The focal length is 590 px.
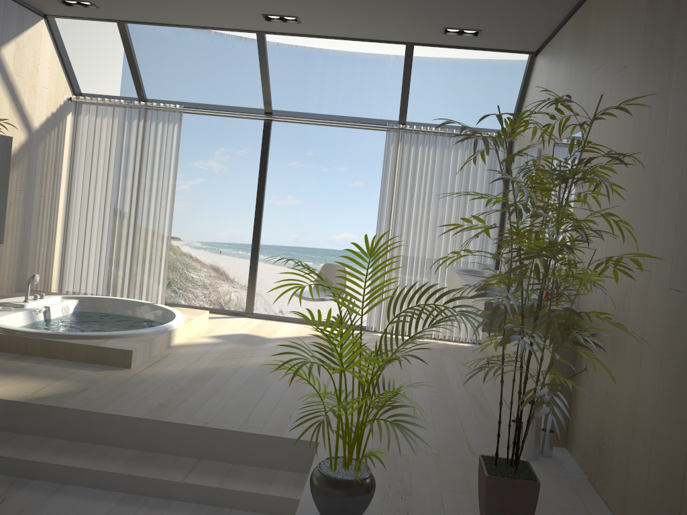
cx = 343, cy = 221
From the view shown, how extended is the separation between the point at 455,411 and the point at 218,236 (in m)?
12.9

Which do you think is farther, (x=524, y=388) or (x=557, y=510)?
(x=557, y=510)

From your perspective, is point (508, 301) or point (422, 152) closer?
point (508, 301)

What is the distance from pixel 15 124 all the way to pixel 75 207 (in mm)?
1110

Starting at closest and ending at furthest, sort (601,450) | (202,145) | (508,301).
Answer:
(508,301), (601,450), (202,145)

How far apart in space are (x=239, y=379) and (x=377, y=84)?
13.3m

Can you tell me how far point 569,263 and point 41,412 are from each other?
9.16ft

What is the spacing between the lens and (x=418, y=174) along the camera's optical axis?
590cm

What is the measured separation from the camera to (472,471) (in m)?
2.91

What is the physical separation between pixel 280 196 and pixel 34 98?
10789mm

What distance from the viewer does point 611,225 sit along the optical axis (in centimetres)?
201

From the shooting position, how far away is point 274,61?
52.9 feet

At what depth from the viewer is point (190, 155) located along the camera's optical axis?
1560 cm

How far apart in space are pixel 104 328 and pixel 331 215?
38.0 feet

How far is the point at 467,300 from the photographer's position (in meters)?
4.09

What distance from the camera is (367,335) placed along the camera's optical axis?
5834 millimetres

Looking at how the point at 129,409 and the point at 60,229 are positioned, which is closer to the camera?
the point at 129,409

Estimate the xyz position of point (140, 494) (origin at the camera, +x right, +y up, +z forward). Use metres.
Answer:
(-0.98, -1.32, 2.87)

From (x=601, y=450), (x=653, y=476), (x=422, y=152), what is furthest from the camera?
(x=422, y=152)

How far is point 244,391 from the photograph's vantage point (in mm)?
3769

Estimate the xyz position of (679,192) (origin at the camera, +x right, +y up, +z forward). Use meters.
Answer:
(1.31, 0.12, 2.31)

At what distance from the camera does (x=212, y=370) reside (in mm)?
4146

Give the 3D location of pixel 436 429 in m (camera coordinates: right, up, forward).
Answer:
(0.54, -1.20, 3.43)
